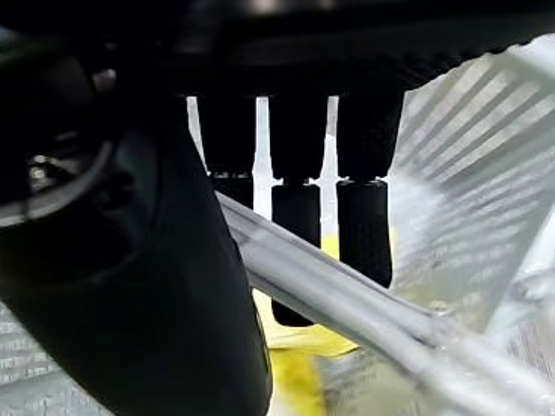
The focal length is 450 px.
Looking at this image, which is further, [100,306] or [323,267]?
[323,267]

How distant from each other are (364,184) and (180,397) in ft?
0.25

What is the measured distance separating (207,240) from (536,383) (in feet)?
0.28

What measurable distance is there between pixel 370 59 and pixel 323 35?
0.033 ft

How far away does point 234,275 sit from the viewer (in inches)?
3.04

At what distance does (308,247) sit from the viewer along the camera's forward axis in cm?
11.5

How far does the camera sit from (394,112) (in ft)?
0.39

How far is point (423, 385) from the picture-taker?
0.10 metres

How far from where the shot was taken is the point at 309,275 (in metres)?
0.11

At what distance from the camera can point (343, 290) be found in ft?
0.36

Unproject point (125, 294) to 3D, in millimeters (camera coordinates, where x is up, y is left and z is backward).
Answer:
(-12, 21, -61)

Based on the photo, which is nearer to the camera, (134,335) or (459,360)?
(134,335)

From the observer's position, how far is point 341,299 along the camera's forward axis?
0.11 meters

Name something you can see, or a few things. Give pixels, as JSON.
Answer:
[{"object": "yellow produce", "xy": [281, 404]}]

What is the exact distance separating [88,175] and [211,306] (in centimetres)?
2.9

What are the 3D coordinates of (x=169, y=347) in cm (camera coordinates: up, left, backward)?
(-2.2, 1.7, -7.1)

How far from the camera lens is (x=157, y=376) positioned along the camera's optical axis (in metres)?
0.07
